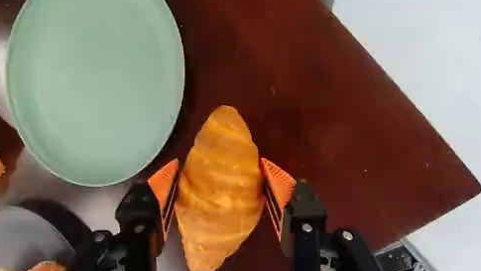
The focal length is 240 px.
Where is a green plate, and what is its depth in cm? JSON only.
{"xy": [95, 63], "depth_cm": 28.0}
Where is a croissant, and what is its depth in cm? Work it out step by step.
Location: (219, 205)
Edges: (178, 193), (261, 187)
Size in the image = sqrt((261 - 178)**2 + (193 - 187)**2) = 83 px
Physical size ~ 5.8 cm
Depth = focal length * physical size / size in the image = 240 * 5.8 / 83 = 16.8 cm
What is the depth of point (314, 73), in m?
0.220
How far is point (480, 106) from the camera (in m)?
0.765
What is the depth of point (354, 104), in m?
0.213
